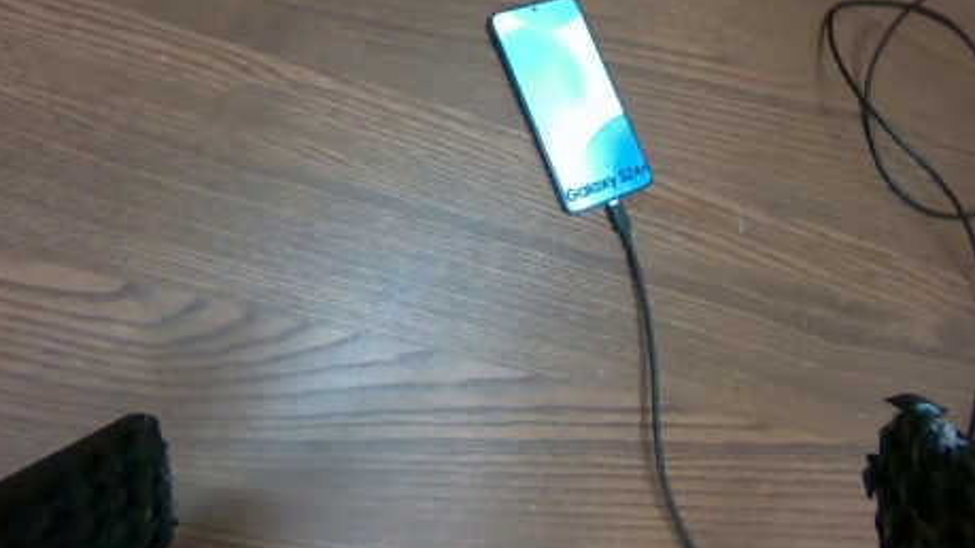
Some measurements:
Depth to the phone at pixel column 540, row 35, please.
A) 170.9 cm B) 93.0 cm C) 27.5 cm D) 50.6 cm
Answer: D
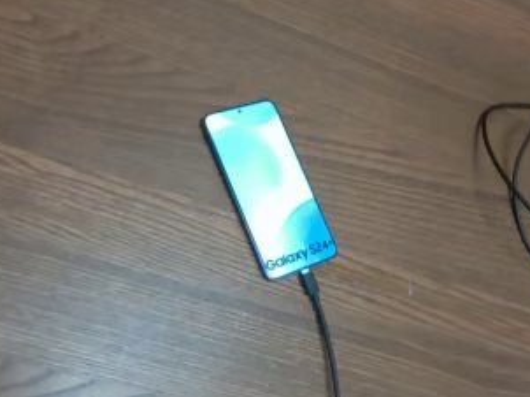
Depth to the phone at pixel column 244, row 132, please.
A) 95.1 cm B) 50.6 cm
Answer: B
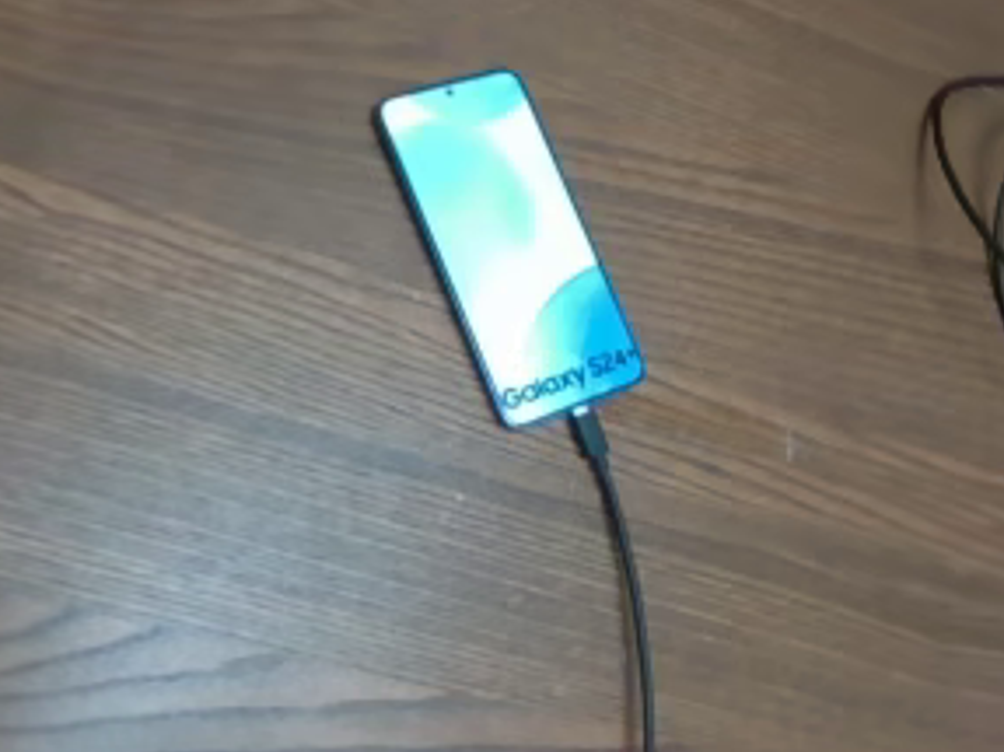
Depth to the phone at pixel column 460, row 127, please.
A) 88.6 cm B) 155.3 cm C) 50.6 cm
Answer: C
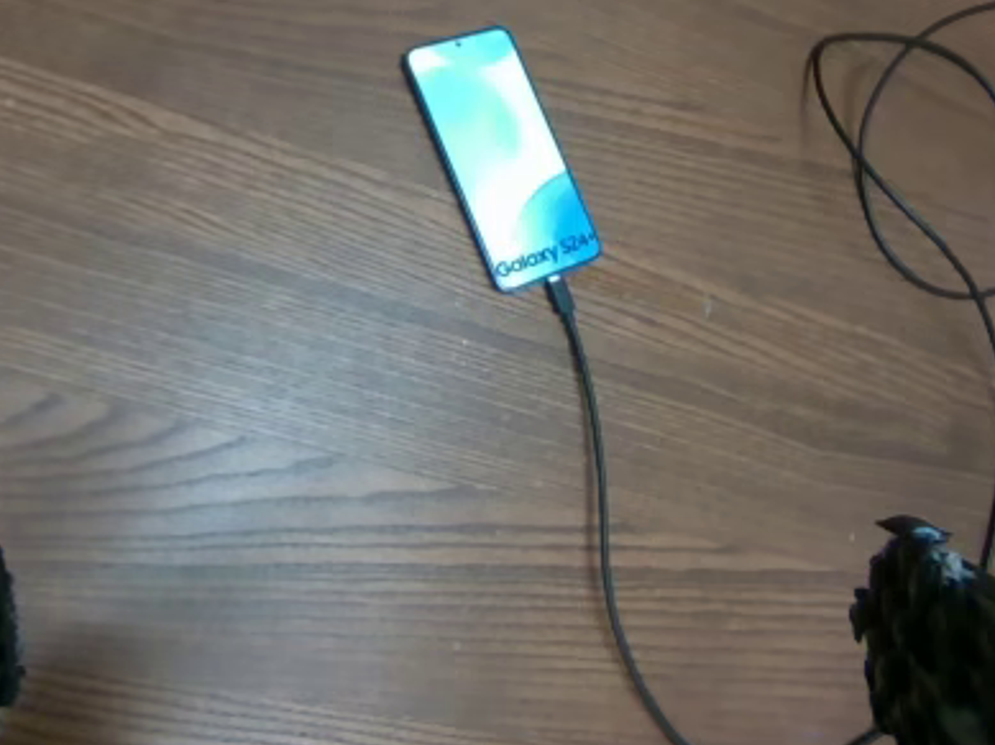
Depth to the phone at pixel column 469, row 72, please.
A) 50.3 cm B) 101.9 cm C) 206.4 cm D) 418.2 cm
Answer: A
